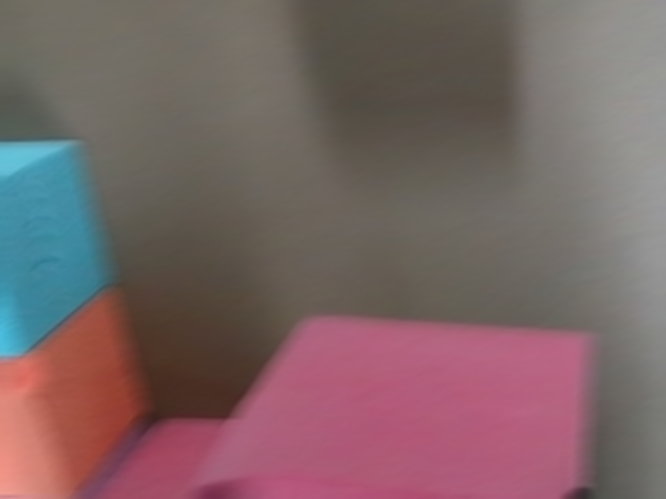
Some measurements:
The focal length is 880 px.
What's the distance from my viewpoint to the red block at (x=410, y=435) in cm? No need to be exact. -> 14
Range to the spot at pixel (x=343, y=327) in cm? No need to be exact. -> 18
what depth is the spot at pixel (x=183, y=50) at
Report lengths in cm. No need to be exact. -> 31
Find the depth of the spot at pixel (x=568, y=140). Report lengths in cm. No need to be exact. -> 28
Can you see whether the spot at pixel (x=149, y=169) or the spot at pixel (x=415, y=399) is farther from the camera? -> spot at pixel (x=149, y=169)
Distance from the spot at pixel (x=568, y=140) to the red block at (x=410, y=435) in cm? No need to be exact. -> 17
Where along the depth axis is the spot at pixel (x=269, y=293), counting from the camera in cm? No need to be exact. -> 34
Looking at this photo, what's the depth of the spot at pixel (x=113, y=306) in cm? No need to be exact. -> 36
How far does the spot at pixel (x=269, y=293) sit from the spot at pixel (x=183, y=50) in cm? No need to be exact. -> 9
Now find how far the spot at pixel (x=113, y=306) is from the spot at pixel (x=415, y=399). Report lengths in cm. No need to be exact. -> 23
